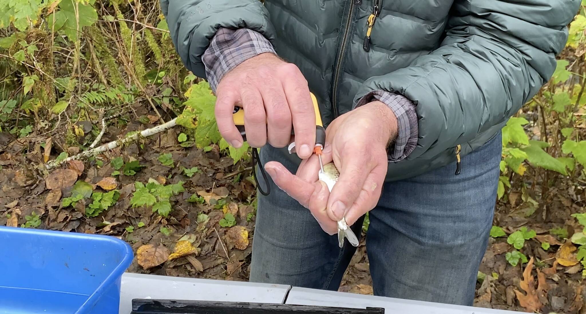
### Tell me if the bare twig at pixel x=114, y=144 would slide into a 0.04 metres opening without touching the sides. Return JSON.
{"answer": true}

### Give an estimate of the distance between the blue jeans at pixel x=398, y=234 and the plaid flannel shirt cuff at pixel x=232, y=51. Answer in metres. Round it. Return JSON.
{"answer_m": 0.35}

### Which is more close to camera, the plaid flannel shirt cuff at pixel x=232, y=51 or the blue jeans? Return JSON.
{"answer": "plaid flannel shirt cuff"}

